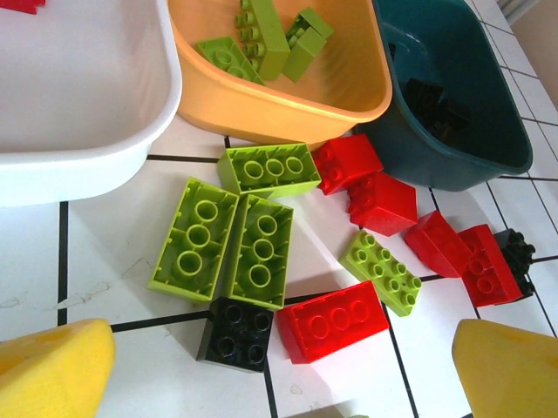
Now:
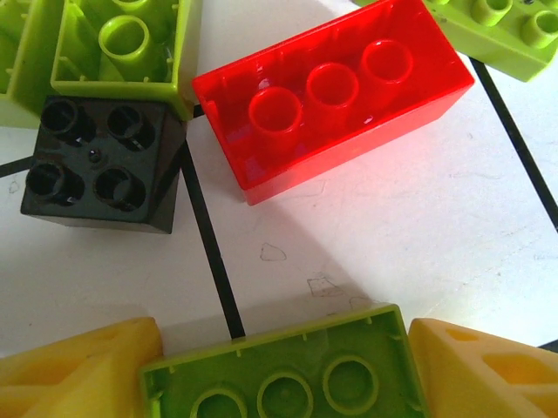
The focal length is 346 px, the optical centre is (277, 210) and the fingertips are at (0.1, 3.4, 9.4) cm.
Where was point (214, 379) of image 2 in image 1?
out of view
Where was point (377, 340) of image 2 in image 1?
out of view
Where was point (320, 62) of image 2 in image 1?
[336, 306]
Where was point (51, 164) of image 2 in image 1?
[229, 339]
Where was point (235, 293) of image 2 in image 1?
[277, 408]
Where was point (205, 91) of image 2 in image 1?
[295, 313]
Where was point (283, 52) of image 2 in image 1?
[324, 300]
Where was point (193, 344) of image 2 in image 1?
out of view
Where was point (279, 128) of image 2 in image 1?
[320, 335]
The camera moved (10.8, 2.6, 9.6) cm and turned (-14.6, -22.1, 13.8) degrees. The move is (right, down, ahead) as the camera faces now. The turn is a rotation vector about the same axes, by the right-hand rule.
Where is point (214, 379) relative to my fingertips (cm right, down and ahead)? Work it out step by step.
In image 1: out of view, so can't triangulate
Depth ~ 8.4 cm
Right of the camera = (x - centre x) * depth / focal length = (214 - 277) * 8.4 / 346 = -1.5 cm
Down from the camera = (y - centre y) * depth / focal length = (379 - 210) * 8.4 / 346 = 4.1 cm
Offset = (right, down, depth) - fingertips = (-1.5, 4.1, 8.4) - (0.1, 3.4, 9.4) = (-1.6, 0.7, -1.0) cm
Would closing now pinch that exact spot? yes
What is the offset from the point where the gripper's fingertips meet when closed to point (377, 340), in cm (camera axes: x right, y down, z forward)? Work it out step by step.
In image 1: out of view, so can't triangulate
Depth ~ 8.5 cm
Right of the camera = (x - centre x) * depth / focal length = (377 - 277) * 8.5 / 346 = 2.5 cm
Down from the camera = (y - centre y) * depth / focal length = (340 - 210) * 8.5 / 346 = 3.2 cm
Offset = (right, down, depth) - fingertips = (2.5, 3.2, 8.5) - (0.1, 3.4, 9.4) = (2.4, -0.2, -0.9) cm
Would closing now pinch that exact spot? maybe
